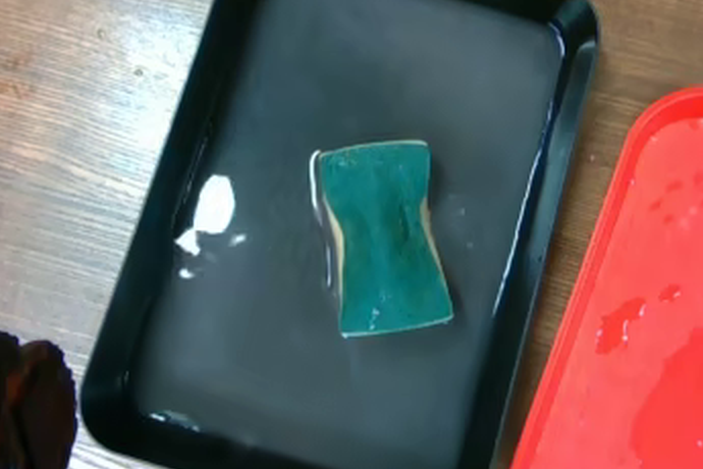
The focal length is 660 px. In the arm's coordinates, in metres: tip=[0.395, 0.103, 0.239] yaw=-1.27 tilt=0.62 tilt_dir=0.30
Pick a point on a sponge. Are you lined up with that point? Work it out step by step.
Sponge: pixel (369, 178)
Spot straight below the gripper: (396, 289)
Gap right in the image ≈ -0.014 m
Gap up in the image ≈ 0.053 m
Image right, in the arm's axes = (cos(yaw), sin(yaw)) = (cos(-1.27), sin(-1.27)) = (0.296, -0.955)
Image up, in the arm's axes = (-sin(yaw), cos(yaw)) = (0.955, 0.296)
Move = gap right × image right + gap up × image up = -0.014 × (0.296, -0.955) + 0.053 × (0.955, 0.296) = (0.046, 0.029) m
New position = tip + move = (0.395, 0.103) + (0.046, 0.029) = (0.441, 0.132) m
Length of the move = √(0.046² + 0.029²) = 0.054 m
Lined up (within 0.02 m)? 0.054 ≥ 0.02, so no
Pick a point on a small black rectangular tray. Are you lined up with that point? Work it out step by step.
Small black rectangular tray: pixel (384, 39)
Spot straight below the gripper: (396, 289)
Gap right in the image ≈ -0.008 m
Gap up in the image ≈ 0.131 m
Image right, in the arm's axes = (cos(yaw), sin(yaw)) = (cos(-1.27), sin(-1.27)) = (0.296, -0.955)
Image up, in the arm's axes = (-sin(yaw), cos(yaw)) = (0.955, 0.296)
Move = gap right × image right + gap up × image up = -0.008 × (0.296, -0.955) + 0.131 × (0.955, 0.296) = (0.123, 0.046) m
New position = tip + move = (0.395, 0.103) + (0.123, 0.046) = (0.518, 0.149) m
Length of the move = √(0.123² + 0.046²) = 0.131 m
Lined up (within 0.02 m)? 0.131 ≥ 0.02, so no
